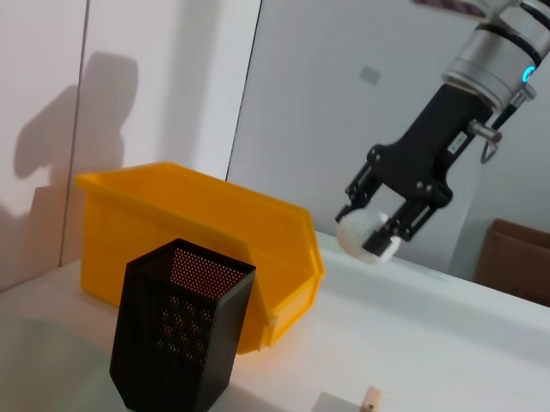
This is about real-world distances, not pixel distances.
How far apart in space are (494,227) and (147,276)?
2.588m

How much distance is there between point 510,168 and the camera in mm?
2572

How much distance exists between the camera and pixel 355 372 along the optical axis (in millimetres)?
493

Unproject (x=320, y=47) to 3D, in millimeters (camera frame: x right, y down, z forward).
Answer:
(81, -252, 821)

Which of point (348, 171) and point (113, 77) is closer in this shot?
point (113, 77)

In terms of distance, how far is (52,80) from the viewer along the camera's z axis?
18.12 inches

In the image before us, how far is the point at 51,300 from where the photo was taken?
49.6cm

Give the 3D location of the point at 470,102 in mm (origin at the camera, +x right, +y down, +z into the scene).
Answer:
(155, -82, 407)

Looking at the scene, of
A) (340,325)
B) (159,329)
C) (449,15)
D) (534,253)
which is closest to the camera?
(159,329)

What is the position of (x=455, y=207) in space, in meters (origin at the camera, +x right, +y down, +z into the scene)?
(0.291, -0.002, 0.821)

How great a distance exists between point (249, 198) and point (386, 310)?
8.87 inches

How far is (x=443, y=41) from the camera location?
0.772 metres

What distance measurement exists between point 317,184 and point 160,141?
0.305 meters

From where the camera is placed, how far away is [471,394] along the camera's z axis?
0.498 m

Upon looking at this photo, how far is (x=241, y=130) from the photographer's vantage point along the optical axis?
2.923 feet

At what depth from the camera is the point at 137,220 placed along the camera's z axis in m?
0.460

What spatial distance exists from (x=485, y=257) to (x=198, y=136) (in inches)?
86.62

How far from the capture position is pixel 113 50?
523mm

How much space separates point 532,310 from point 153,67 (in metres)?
0.596

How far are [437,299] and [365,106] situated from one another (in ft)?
1.041

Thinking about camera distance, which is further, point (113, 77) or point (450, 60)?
point (450, 60)

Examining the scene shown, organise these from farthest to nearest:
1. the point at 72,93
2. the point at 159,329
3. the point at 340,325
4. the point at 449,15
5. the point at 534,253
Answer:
the point at 534,253 > the point at 449,15 > the point at 340,325 > the point at 72,93 > the point at 159,329

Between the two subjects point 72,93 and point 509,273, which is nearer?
point 72,93
